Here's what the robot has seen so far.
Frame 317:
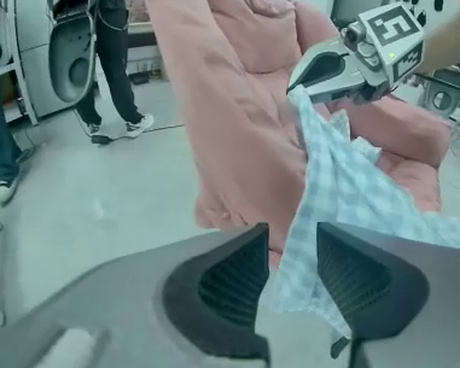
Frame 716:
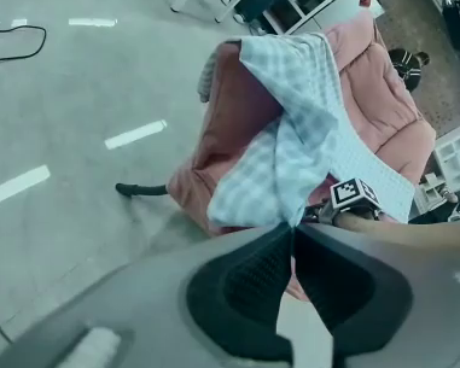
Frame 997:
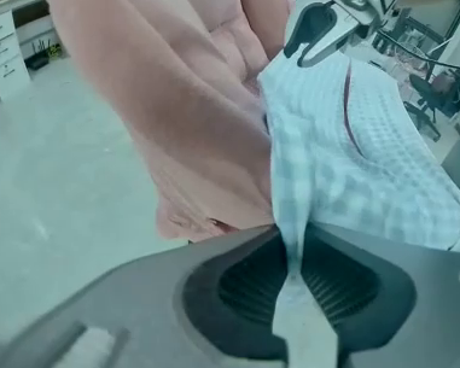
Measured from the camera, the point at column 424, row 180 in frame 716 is 205 centimetres away.
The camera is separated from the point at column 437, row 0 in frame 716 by 55 centimetres.
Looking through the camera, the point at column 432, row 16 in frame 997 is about 78 centimetres away.
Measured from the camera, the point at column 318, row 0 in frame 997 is 15 centimetres away.
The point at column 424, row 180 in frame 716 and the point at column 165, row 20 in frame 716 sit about 406 centimetres from each other.
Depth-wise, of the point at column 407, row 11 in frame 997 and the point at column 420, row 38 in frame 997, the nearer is the point at column 407, row 11 in frame 997.
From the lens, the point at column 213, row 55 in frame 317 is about 18 centimetres away.
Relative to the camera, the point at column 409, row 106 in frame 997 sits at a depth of 124 centimetres.
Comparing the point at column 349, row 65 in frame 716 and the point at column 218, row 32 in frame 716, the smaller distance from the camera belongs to the point at column 349, row 65 in frame 716.
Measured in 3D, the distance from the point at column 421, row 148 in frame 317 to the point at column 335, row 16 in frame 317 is 347 centimetres.
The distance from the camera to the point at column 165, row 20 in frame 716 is 93 centimetres.
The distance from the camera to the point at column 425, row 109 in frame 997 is 109 centimetres.
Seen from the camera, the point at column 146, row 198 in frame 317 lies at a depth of 97 centimetres.
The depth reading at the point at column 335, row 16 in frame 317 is 197 centimetres.
